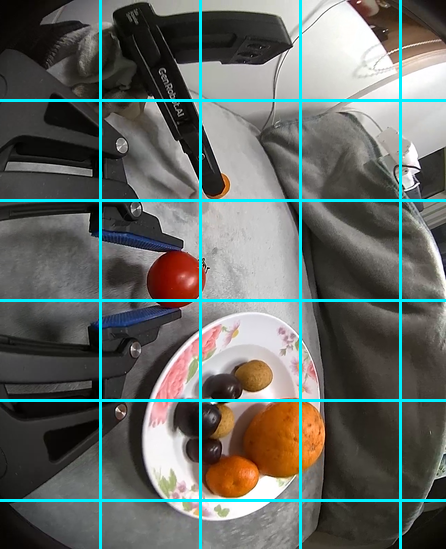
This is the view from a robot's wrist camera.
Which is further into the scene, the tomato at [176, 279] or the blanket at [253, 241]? The blanket.
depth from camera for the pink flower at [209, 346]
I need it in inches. 5.1 in.
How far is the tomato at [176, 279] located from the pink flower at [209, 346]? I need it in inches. 2.1 in.
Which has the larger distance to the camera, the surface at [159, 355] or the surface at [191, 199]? The surface at [191, 199].
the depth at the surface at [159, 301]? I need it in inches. 4.2 in.
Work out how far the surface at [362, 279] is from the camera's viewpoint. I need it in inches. 9.1 in.
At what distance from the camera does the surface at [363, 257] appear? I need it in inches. 9.1 in.
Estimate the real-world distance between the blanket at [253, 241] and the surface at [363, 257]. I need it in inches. 5.7 in.
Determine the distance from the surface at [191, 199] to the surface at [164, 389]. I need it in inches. 6.6 in.
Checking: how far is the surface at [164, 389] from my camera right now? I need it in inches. 3.8 in.
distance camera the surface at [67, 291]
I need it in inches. 3.9 in.
